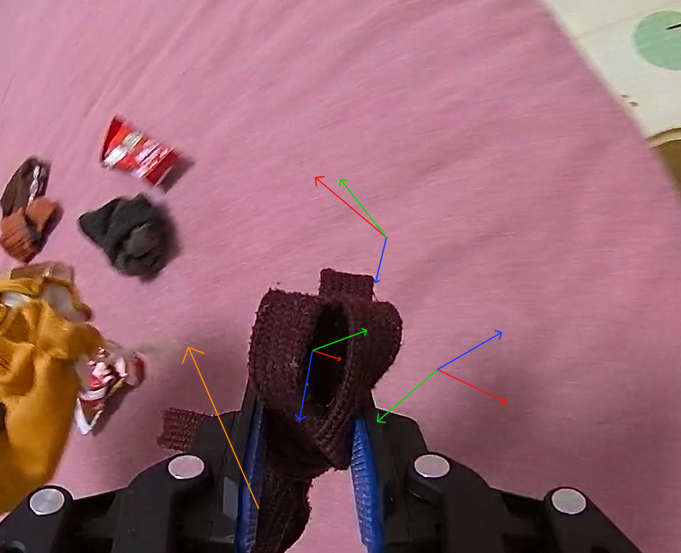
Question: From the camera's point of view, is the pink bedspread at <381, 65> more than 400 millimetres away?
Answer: no

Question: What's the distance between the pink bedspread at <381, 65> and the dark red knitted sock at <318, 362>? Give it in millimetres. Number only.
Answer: 270

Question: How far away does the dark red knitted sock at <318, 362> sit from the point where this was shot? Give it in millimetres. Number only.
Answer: 104

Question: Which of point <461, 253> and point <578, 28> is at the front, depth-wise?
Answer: point <461, 253>

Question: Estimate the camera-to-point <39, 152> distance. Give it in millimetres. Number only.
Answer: 462

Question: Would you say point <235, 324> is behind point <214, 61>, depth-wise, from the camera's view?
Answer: no

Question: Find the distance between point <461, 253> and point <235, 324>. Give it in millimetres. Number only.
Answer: 157

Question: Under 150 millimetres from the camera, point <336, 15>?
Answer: no

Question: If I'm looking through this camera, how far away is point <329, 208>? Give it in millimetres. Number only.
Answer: 298

